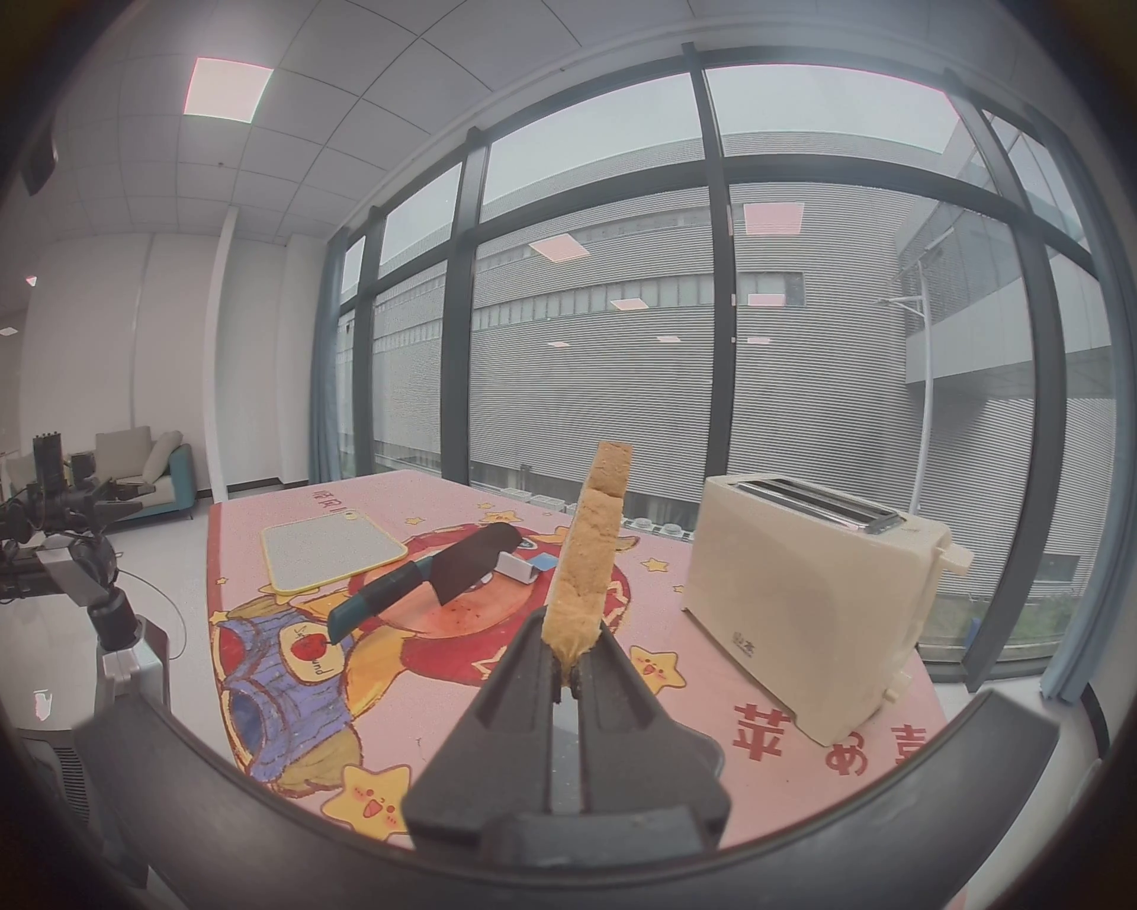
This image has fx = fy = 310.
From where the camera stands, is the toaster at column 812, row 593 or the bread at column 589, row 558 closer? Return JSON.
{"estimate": "bread"}
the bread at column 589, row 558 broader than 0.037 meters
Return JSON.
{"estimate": false}
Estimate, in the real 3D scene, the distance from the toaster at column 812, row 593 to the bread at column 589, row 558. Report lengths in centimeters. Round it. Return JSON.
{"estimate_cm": 20}
